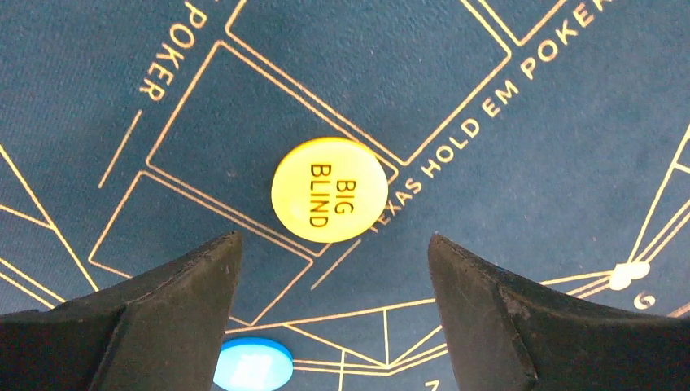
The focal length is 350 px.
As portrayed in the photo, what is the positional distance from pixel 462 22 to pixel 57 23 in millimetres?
138

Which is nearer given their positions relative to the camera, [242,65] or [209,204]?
[242,65]

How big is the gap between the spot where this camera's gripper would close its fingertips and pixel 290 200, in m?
0.025

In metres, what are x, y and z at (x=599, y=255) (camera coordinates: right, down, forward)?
(0.149, 0.032, 0.199)

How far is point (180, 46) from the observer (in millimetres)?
121

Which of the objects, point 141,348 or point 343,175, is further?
point 343,175

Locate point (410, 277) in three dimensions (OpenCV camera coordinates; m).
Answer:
(0.039, 0.043, 0.192)

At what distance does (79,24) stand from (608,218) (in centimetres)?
24.8

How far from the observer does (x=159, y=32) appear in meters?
0.118

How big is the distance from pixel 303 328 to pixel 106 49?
0.165m

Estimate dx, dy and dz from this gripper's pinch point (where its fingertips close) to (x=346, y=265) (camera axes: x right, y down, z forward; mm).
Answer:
(6, 17, 34)

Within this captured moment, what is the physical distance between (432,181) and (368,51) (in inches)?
2.55

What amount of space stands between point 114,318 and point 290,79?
9.6cm

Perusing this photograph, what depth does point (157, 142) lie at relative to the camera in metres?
0.138

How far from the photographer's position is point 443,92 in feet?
0.458

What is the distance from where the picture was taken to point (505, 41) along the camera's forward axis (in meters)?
0.131

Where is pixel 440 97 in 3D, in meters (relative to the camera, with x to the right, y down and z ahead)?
(0.041, -0.040, 0.140)

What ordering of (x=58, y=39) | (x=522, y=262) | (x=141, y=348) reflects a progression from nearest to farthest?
(x=141, y=348) → (x=58, y=39) → (x=522, y=262)

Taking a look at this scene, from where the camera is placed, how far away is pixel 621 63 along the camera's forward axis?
0.140 m

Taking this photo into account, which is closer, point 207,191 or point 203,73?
point 203,73

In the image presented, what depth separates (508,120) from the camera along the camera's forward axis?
0.149m

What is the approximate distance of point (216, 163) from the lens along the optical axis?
146mm

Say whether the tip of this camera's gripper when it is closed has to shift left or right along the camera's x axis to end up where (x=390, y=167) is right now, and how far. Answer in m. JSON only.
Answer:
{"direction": "right", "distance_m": 0.025}

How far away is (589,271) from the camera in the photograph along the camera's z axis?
8.06 inches

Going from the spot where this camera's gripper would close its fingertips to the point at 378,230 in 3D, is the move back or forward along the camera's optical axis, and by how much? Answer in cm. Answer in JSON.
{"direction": "forward", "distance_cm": 2.3}

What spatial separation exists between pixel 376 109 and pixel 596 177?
117mm

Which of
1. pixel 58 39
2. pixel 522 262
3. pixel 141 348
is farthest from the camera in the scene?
pixel 522 262
